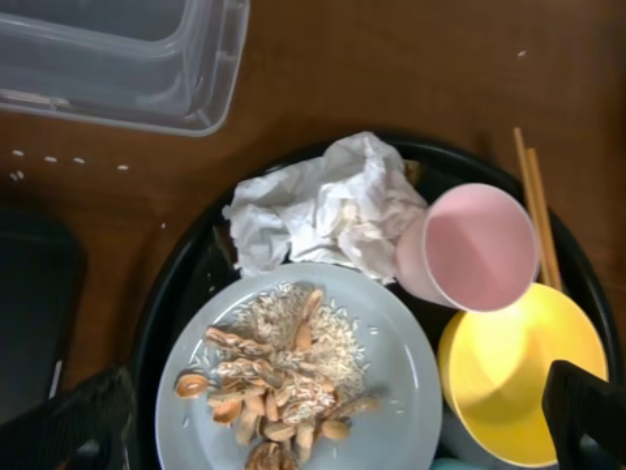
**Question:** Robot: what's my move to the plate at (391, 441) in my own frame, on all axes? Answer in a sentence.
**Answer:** The hand-frame displacement from the fingertips to the plate at (391, 441) is 1.4 inches to the right, 7.5 inches down and 5.3 inches forward.

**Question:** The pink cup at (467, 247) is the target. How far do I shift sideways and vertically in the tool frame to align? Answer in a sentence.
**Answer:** Aligning the claw with the pink cup at (467, 247) in the gripper's own frame takes 3.6 inches to the right and 2.8 inches down.

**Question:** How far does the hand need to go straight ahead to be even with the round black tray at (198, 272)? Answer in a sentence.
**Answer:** In the pointing direction, the distance still to close between the jaws and the round black tray at (198, 272) is 7.1 inches.

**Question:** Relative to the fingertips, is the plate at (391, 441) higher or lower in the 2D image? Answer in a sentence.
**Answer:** The plate at (391, 441) is lower in the 2D image.

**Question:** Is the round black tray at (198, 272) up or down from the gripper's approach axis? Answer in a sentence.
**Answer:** For pointing at the round black tray at (198, 272), the required vertical shift in the tool frame is down.

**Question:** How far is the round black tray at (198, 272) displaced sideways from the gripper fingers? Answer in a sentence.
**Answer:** I need to move sideways to line up with the round black tray at (198, 272), and the move is 3.9 inches to the left.

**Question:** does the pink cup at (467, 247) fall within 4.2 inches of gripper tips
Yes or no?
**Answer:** no

